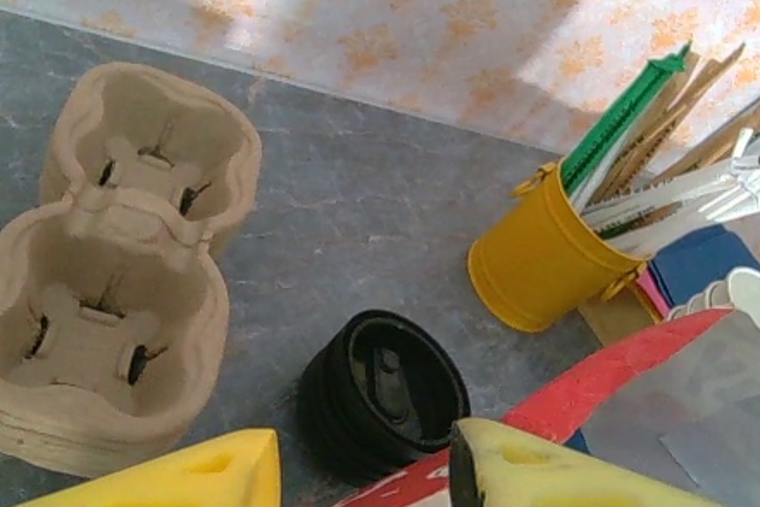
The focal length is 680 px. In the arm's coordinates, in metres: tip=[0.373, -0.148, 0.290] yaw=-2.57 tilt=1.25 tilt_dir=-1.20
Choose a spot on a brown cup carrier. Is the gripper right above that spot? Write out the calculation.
Brown cup carrier: at (92, 333)
Where the gripper would land: below the image
Offset right in the image ≈ -0.019 m
Offset up in the image ≈ 0.136 m
Image right, in the arm's axes = (cos(yaw), sin(yaw)) = (cos(-2.57), sin(-2.57)) = (-0.841, -0.541)
Image up, in the arm's axes = (-sin(yaw), cos(yaw)) = (0.541, -0.841)
Move = offset right * image right + offset up * image up = -0.019 * (-0.841, -0.541) + 0.136 * (0.541, -0.841) = (0.090, -0.104) m
Goal = tip + move = (0.373, -0.148) + (0.090, -0.104) = (0.463, -0.252) m
Distance to move = sqrt(0.090^2 + (-0.104)^2) = 0.138 m
Lined up (within 0.02 m)? 0.138 >= 0.02, so no
